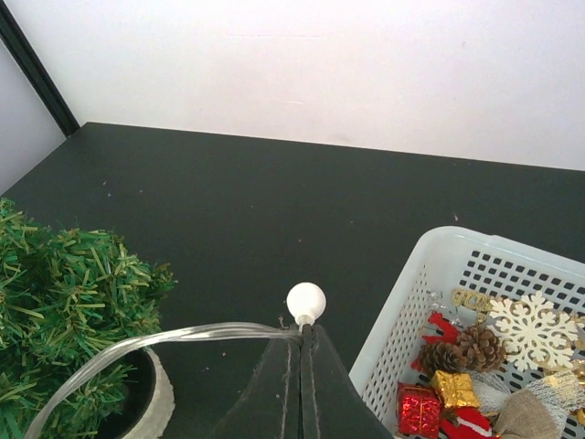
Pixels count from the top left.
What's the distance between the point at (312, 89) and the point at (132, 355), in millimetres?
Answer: I'd say 467 mm.
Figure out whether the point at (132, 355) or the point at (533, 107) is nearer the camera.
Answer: The point at (132, 355) sits closer.
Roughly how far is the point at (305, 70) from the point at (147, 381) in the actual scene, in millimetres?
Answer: I get 485 mm.
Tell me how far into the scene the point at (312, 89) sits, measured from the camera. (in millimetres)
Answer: 591 mm or so.
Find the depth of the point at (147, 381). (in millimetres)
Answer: 350 mm, roughly.
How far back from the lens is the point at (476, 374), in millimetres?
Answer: I'd estimate 347 mm.
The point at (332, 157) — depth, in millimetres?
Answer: Roughly 635 mm.
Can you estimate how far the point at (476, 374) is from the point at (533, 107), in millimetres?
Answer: Approximately 388 mm.
